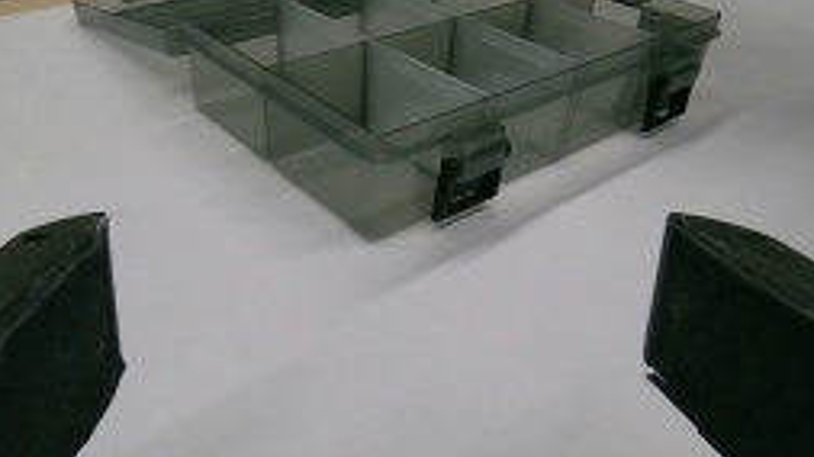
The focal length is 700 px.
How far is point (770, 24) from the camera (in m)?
0.421
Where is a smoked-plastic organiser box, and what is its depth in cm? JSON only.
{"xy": [410, 72], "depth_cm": 25.5}
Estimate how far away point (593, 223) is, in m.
0.248
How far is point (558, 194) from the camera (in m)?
0.263
